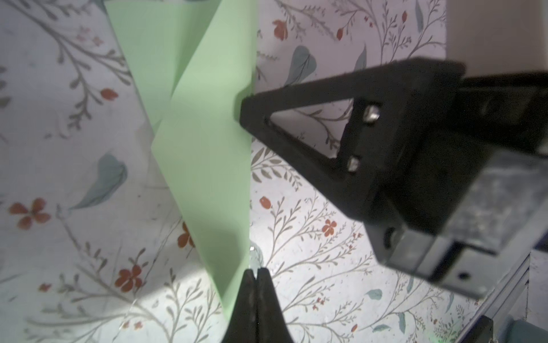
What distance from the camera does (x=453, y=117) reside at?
0.227 feet

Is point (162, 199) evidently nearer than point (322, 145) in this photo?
Yes

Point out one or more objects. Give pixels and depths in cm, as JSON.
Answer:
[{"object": "paper plane", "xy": [207, 154], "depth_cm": 10.9}]

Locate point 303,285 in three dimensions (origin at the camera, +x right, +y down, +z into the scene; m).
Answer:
(0.035, 0.083, 0.147)

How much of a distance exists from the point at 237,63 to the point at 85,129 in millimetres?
81

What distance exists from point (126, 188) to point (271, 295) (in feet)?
0.269

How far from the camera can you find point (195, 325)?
0.376 feet

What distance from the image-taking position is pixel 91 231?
3.57 inches

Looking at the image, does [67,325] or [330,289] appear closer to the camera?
[67,325]

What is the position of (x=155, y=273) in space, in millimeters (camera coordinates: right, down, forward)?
(-55, 52, 104)

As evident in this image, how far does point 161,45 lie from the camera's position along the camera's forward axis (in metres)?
0.095

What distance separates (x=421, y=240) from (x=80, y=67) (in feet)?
0.484

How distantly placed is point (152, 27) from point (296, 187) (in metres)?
0.118

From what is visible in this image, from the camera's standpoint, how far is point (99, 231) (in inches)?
3.62

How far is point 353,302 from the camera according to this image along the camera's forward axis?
0.174m

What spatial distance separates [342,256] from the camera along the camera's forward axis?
16.3 cm

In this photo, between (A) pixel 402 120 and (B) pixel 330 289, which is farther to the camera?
(B) pixel 330 289

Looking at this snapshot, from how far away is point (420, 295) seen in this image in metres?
0.222
